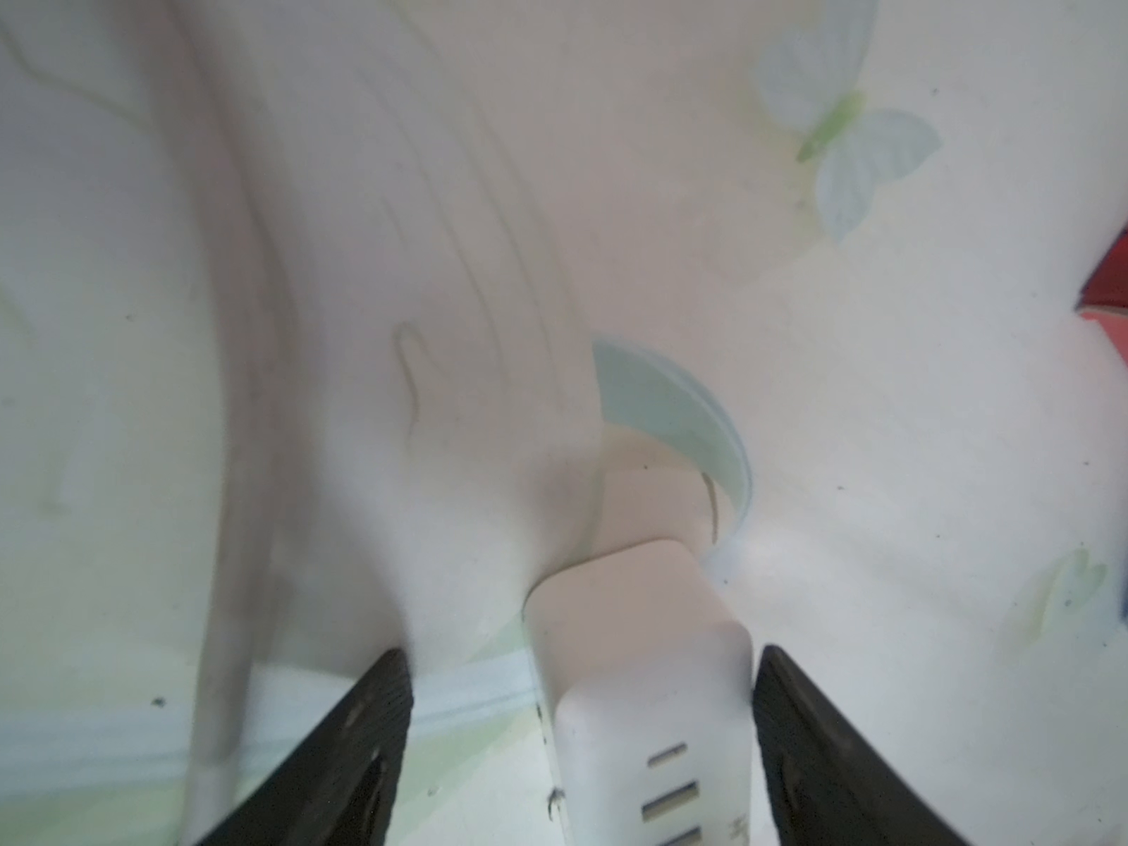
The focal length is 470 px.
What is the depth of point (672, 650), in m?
0.09
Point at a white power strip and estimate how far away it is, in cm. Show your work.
Position in the image: (641, 647)
Edges: (548, 723), (751, 683)
Size in pixels = sqrt((751 - 548)**2 + (723 - 683)**2) = 207 px
Real size ~ 3.9 cm
Distance = focal length * real size / size in pixels = 470 * 3.9 / 207 = 8.9 cm
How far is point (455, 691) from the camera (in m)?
0.10
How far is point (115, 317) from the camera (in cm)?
6.6
